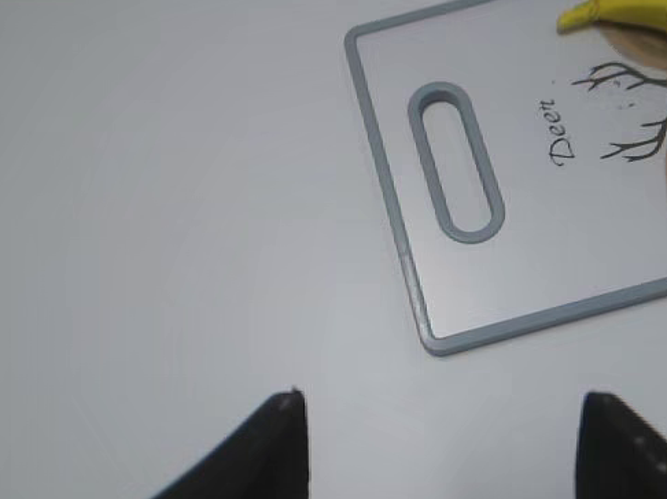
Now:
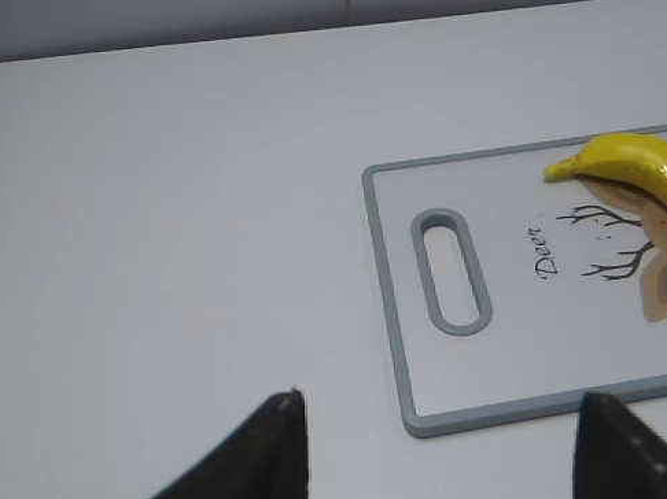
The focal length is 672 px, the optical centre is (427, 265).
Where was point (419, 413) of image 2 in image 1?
[435, 334]
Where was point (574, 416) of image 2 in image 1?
[594, 321]
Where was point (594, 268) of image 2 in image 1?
[615, 147]
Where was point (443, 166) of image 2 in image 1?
[438, 20]
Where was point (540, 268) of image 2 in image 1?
[554, 152]
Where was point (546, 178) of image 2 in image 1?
[560, 29]
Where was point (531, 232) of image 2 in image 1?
[544, 105]
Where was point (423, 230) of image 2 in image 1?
[421, 111]
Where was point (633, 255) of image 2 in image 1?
[658, 127]
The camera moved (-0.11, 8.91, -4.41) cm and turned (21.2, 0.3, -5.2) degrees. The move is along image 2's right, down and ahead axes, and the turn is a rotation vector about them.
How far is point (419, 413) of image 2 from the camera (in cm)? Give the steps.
Match in image 1: (435, 334)
Lens distortion: small
Without the rotation = (435, 334) rotated by (-21.2, -0.3, 5.2) degrees = (413, 608)
Disparity in y = 608 - 413 = 195 px
Pixels from centre = 608 - 265 = 343 px
Depth = (focal length · move down - pixels from centre · move ahead) / disparity = (672 · 8.91 - 343 · (-4.41)) / 195 = (5987.52 - (-1512.63)) / 195 = 7500.15 / 195 = 38.5 cm
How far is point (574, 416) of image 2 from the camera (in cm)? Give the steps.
Match in image 1: (594, 321)
Lens distortion: small
Without the rotation = (594, 321) rotated by (-21.2, -0.3, 5.2) degrees = (590, 609)
Disparity in y = 609 - 416 = 193 px
Pixels from centre = 609 - 265 = 344 px
Depth = (focal length · move down - pixels from centre · move ahead) / disparity = (672 · 8.91 - 344 · (-4.41)) / 193 = (5987.52 - (-1517.04)) / 193 = 7504.56 / 193 = 38.9 cm
